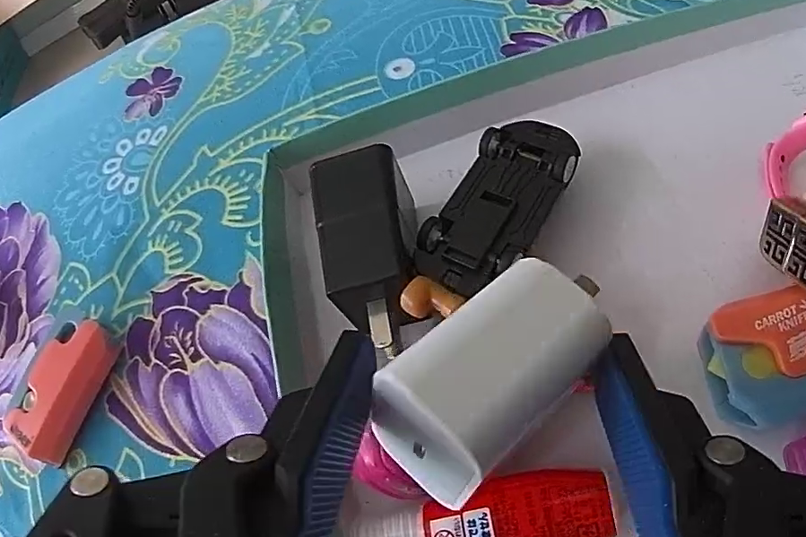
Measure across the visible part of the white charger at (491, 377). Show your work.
Real size ≈ 2.6 cm
Opposite edges: (436, 325), (538, 421)
Apparent size = √((538 - 436)² + (421 - 325)²) = 140 px
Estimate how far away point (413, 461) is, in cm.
10.3
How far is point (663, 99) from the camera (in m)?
0.23
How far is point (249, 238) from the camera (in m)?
0.23
